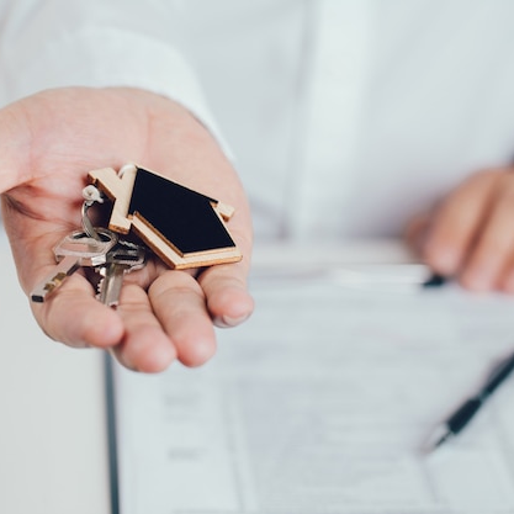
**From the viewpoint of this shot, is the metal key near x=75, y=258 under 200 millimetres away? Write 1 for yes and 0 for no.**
0

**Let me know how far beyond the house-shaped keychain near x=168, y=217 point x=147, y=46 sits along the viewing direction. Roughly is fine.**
75 millimetres

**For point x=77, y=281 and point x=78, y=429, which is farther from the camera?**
point x=78, y=429

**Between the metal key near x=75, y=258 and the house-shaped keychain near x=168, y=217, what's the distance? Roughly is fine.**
45 millimetres

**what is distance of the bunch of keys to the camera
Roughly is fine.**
365 millimetres

